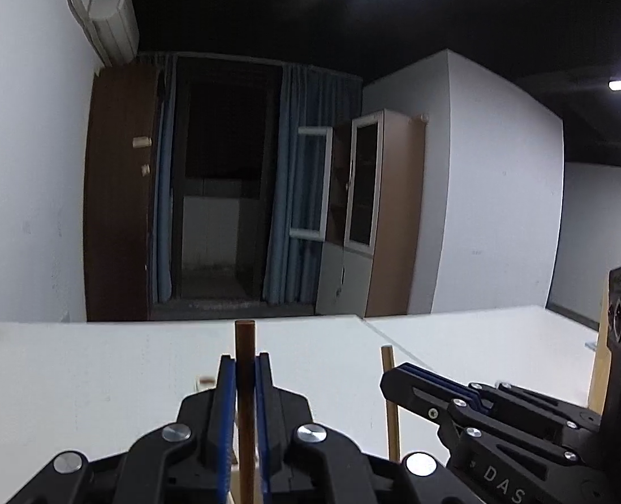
Operator: What's the as-the-crow-flies distance from point x=139, y=256 to point x=219, y=201 in centimeters? No need to be exact. Use a full sentence.
Robot: A straight line from point x=139, y=256 to point x=219, y=201 would be 163 cm long.
Operator: What's the as-the-crow-flies distance from point x=46, y=72 to point x=154, y=311 in centimeters? No need to be exact. Use a full sentence.
Robot: A straight line from point x=46, y=72 to point x=154, y=311 would be 225 cm long.
Operator: What's the as-the-crow-flies distance from point x=50, y=172 to point x=324, y=264 in centimeters? No need to be exact. Use a full sentence.
Robot: A straight line from point x=50, y=172 to point x=324, y=264 would be 240 cm long.
Operator: Is point x=67, y=405 nearer to the camera than point x=324, y=264, or the other way round? Use a full sentence.
Robot: Depth-wise, of point x=324, y=264 and point x=67, y=405, the nearer is point x=67, y=405.
Operator: Need depth of point x=219, y=201 from the camera. Give it in centimeters. No need to be exact. Use a full sentence.
Robot: From the viewpoint of this photo, point x=219, y=201 is 364 cm away.
Operator: Depth of point x=46, y=72 from the viewer in centimeters? No need to be exact. Use a full sentence.
Robot: The distance from the camera to point x=46, y=72 is 106 cm.
